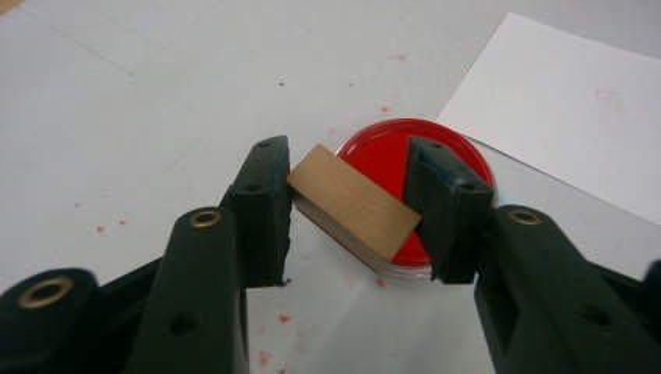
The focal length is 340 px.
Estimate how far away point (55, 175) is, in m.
0.195
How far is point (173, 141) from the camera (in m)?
0.199
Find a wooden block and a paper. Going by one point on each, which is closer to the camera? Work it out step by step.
Wooden block: at (351, 208), depth: about 8.6 cm
Paper: at (557, 98), depth: about 18.9 cm
Compare the depths: 8.6 < 18.9
Answer: wooden block
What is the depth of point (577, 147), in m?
0.174
